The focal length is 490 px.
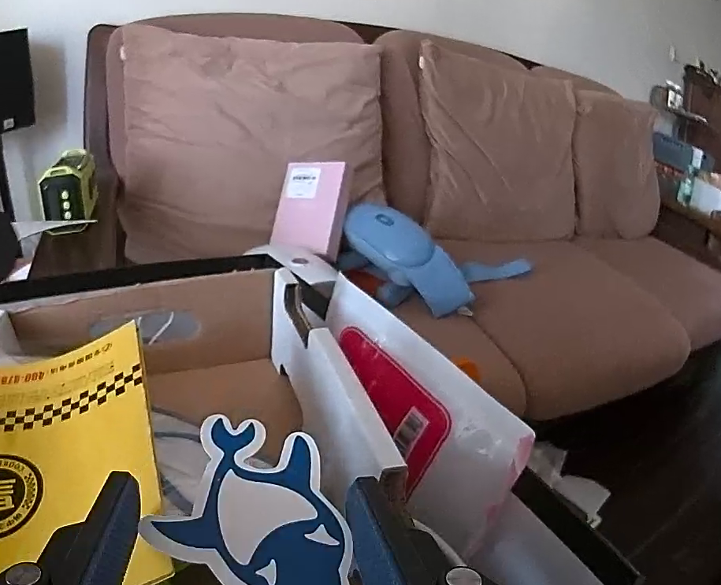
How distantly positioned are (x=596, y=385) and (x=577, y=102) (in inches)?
35.58

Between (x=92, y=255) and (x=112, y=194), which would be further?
(x=112, y=194)

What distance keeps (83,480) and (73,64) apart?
1.14 meters

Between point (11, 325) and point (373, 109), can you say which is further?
point (373, 109)

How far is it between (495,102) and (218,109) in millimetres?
721

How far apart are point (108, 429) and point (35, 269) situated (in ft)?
1.41

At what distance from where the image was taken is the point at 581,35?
1.61 metres

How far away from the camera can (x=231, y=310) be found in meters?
0.28

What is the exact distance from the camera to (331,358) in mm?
198

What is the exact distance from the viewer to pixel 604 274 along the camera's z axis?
1.12 m

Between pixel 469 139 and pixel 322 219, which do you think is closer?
pixel 322 219

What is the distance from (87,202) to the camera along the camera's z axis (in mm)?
565

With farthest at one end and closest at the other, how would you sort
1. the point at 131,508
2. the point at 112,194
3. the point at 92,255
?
the point at 112,194
the point at 92,255
the point at 131,508

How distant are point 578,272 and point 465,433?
1014mm

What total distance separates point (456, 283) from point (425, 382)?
1.888 feet

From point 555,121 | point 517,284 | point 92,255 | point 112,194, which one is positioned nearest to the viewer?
point 92,255

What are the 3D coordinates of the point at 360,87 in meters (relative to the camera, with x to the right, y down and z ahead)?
(0.019, -0.445, 0.992)

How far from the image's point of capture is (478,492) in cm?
20.1

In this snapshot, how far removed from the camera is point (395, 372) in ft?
0.81

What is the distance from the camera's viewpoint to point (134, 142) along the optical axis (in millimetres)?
790

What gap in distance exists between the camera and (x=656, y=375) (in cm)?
93.3

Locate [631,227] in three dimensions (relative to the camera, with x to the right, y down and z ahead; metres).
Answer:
(0.951, -0.246, 1.488)

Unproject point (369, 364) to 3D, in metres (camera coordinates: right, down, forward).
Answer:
(0.005, 0.039, 0.262)
